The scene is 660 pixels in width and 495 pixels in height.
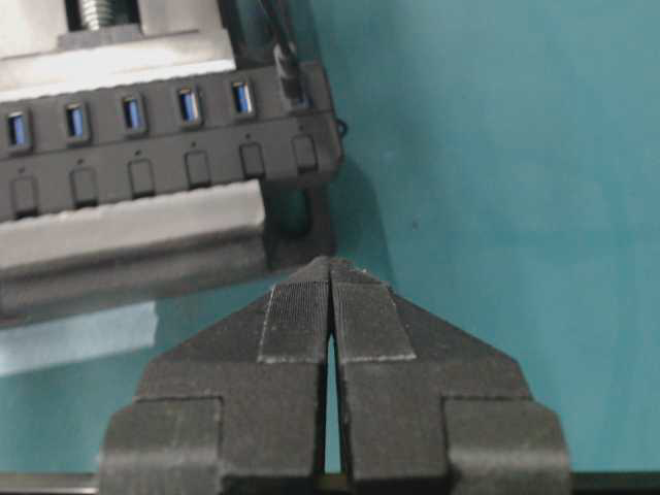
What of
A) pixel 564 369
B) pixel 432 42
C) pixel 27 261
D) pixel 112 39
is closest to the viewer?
pixel 27 261

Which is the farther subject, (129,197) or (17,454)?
(17,454)

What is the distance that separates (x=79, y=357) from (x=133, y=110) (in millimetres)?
108

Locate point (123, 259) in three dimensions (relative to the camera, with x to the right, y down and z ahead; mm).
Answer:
(-75, 1, 248)

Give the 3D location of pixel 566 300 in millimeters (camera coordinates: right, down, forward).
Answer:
(112, 21, 314)

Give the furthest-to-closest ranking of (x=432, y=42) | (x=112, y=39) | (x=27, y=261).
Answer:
(x=432, y=42) → (x=112, y=39) → (x=27, y=261)

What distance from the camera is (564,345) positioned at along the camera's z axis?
30.9 cm

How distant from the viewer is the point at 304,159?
258mm

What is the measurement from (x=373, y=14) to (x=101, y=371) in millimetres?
214

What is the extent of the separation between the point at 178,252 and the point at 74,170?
4.8 cm

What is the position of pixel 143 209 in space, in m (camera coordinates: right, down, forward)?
(-0.067, -0.017, 0.247)

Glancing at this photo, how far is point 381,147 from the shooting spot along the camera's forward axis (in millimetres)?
321

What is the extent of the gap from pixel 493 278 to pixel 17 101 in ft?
0.705

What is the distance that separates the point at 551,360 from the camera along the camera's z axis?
1.007 ft

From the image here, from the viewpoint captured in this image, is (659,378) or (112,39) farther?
(659,378)

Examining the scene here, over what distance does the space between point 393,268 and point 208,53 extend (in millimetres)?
124

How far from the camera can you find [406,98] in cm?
32.8

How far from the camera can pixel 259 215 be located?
0.822ft

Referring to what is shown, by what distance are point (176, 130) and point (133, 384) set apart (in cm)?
11.0

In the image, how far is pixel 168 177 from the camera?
250 mm

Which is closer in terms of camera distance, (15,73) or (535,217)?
(15,73)

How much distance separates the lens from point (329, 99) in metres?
0.265

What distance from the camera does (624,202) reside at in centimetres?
32.7
